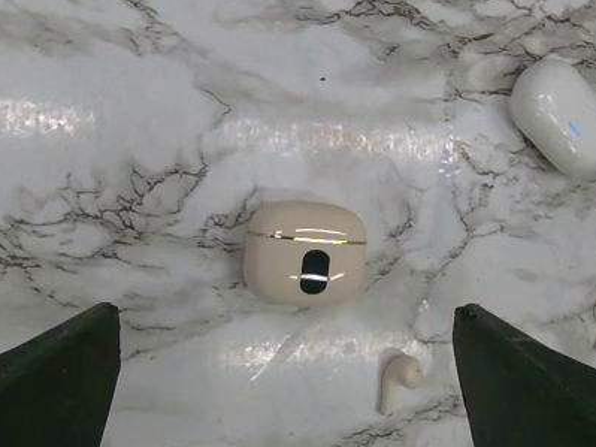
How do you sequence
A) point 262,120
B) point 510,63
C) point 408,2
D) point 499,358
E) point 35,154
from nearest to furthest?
point 499,358
point 35,154
point 262,120
point 408,2
point 510,63

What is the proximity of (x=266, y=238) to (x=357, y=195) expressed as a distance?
58 millimetres

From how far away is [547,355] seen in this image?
0.105m

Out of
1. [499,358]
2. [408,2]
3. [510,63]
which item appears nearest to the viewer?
[499,358]

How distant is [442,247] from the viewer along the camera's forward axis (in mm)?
293

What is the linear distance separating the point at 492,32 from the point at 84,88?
0.197 meters

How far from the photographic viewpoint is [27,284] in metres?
0.229

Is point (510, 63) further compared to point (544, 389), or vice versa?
point (510, 63)

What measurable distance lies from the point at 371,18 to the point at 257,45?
57 mm

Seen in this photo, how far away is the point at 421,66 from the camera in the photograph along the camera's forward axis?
28.2 centimetres

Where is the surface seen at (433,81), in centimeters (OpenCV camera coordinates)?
(6.6, -6.9, 28.5)

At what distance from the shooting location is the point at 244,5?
0.823 ft

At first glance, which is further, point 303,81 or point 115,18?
point 303,81

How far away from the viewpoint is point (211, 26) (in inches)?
9.72

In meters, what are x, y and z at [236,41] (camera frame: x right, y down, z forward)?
(-0.026, -0.077, 0.251)

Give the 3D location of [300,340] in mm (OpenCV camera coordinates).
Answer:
(1, 54, 270)

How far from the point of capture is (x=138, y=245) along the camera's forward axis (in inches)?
9.55

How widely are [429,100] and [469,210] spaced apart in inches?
2.32

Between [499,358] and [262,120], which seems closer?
[499,358]

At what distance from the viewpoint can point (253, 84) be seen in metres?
0.254

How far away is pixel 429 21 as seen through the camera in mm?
281

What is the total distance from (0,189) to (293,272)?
4.62 inches

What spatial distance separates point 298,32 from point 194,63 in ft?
0.159
